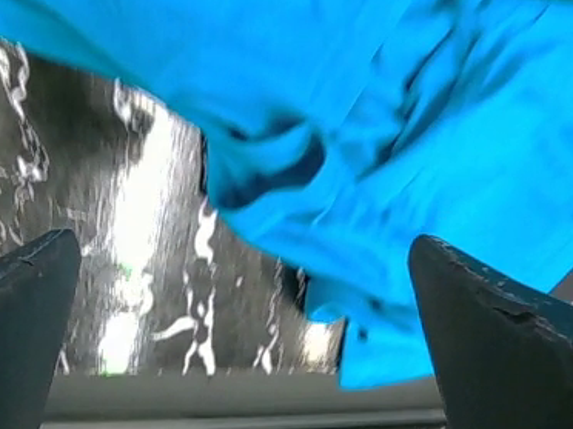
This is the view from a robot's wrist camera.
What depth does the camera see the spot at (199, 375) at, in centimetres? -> 33.0 cm
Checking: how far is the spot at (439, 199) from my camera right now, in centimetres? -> 34.3 cm
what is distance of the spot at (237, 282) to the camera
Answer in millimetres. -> 323 mm
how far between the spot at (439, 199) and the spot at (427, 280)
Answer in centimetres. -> 21.0 cm
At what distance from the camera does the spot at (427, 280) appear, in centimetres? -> 14.1 cm
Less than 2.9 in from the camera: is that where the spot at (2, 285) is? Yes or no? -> No
